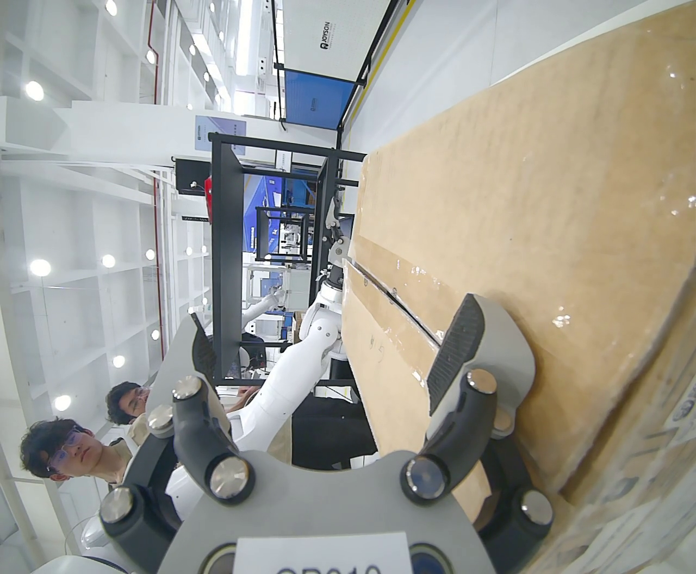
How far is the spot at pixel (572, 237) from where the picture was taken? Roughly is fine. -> 7 cm
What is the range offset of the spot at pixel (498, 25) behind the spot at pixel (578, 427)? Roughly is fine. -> 98 cm
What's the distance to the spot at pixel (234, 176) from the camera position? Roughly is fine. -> 87 cm
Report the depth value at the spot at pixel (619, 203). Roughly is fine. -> 6 cm
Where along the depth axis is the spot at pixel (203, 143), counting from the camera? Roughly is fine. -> 319 cm
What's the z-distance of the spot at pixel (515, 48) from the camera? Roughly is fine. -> 97 cm
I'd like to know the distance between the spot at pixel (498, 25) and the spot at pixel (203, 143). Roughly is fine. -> 328 cm
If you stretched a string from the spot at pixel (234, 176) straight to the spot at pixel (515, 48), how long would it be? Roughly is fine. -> 124 cm
